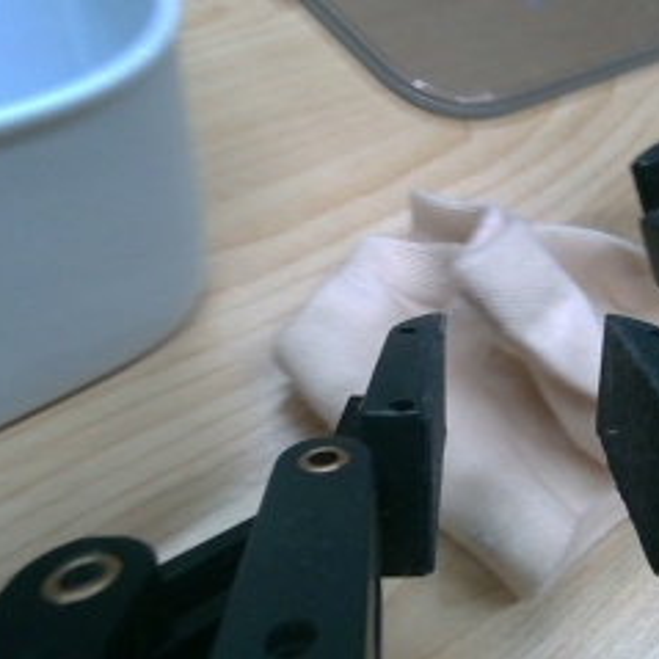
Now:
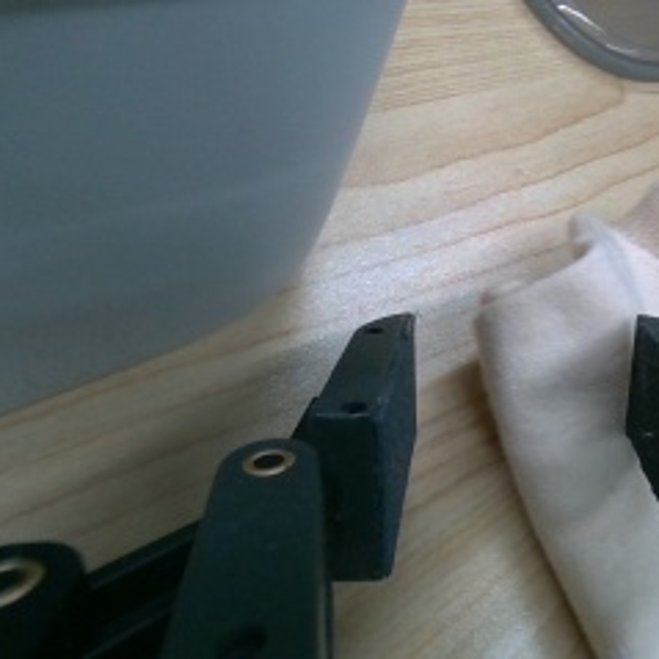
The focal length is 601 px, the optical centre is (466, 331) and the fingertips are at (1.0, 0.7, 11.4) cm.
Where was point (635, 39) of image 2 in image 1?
[478, 89]
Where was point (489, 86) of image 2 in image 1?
[349, 151]
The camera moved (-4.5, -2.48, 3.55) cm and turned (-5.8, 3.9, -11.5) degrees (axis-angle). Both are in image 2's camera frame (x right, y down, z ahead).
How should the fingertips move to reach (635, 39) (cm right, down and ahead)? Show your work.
Match in image 1: (478, 89)
Lens distortion: small
With the camera's turn undone = (478, 89) rotated by (5.8, -3.9, 11.5) degrees = (493, 20)
Disparity in x = 493 − 635 = -142 px
Pixels from centre = 493 − 466 = 27 px
Depth = (focal length × move right − pixels from centre × move ahead) ÷ disparity = (601 × (-4.5) − 27 × 3.55) ÷ (-142) = (-2704.5 − 95.85) ÷ (-142) = -2800.35 ÷ (-142) = 19.7 cm
Right of the camera = (x − centre x) × depth ÷ focal length = (635 − 466) × 19.7 ÷ 601 = 5.5 cm
Down from the camera = (y − centre y) × depth ÷ focal length = (39 − 331) × 19.7 ÷ 601 = -9.6 cm
From the fingertips = (right, down, depth) − fingertips = (5.5, -9.6, 19.7) − (1.0, 0.7, 11.4) = (4.5, -10.3, 8.3) cm
If I closed now, would that point be between the fingertips? no
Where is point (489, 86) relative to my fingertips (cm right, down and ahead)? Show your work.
Match in image 1: (349, 151)
Lens distortion: small
With the camera's turn undone = (349, 151) rotated by (5.8, -3.9, 11.5) degrees = (348, 54)
Disparity in x = 348 − 489 = -141 px
Pixels from centre = 348 − 466 = -118 px
Depth = (focal length × move right − pixels from centre × move ahead) ÷ disparity = (601 × (-4.5) − (-118) × 3.55) ÷ (-141) = (-2704.5 − (-418.9)) ÷ (-141) = -2285.6 ÷ (-141) = 16.2 cm
Right of the camera = (x − centre x) × depth ÷ focal length = (489 − 466) × 16.2 ÷ 601 = 0.6 cm
Down from the camera = (y − centre y) × depth ÷ focal length = (86 − 331) × 16.2 ÷ 601 = -6.6 cm
From the fingertips = (right, down, depth) − fingertips = (0.6, -6.6, 16.2) − (1.0, 0.7, 11.4) = (-0.4, -7.3, 4.8) cm
If I closed now, would that point be between the fingertips? no
